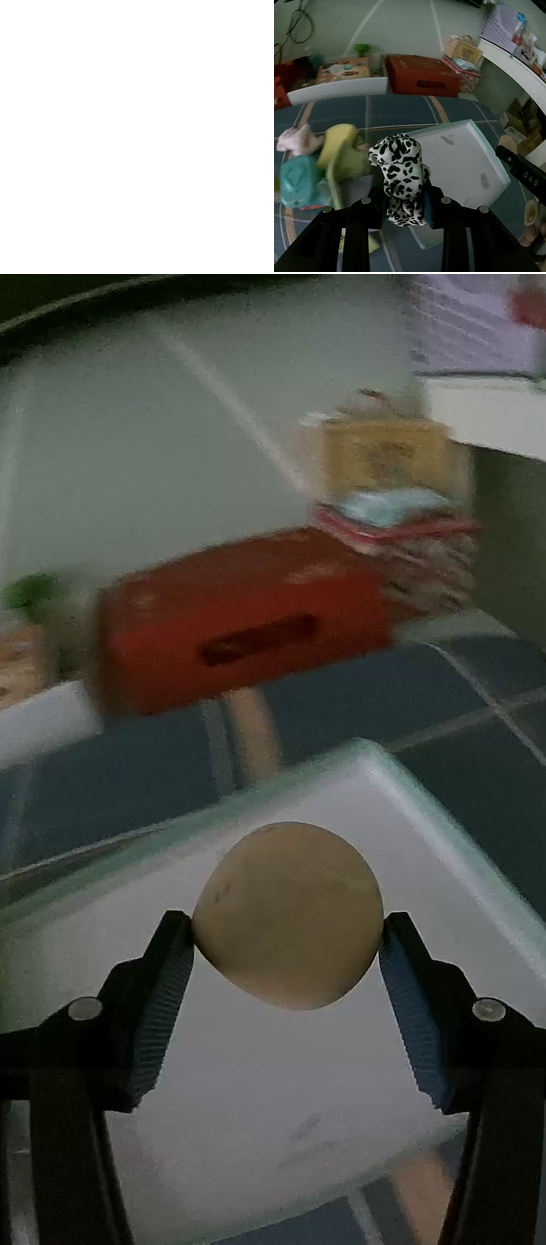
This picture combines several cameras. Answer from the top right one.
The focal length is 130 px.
1. Roughly how much farther back than the blue checked bedspread at (x=325, y=113) is pixel (x=364, y=52)? Tell me briefly.
About 21.4 cm.
2. Is it the shallow white tray at (x=501, y=168) or pixel (x=463, y=108) that's closer to the camera? Answer in a sentence.
The shallow white tray at (x=501, y=168) is the nearer one.
3. the depth at pixel (x=397, y=121)? Answer in a sentence.
The camera is 34.8 cm from pixel (x=397, y=121).
4. Please report the distance between the lens and pixel (x=349, y=123). Answer in a sentence.
Its depth is about 31.3 cm.
5. Depth reading at pixel (x=362, y=150)? Tell me briefly.
21.9 cm from the camera.
6. What's the camera's distance to pixel (x=374, y=47)? Answer in a sentence.
It's 55.9 cm away.
7. Let me know the depth of pixel (x=440, y=139). Tell me briefly.
About 33.5 cm from the camera.
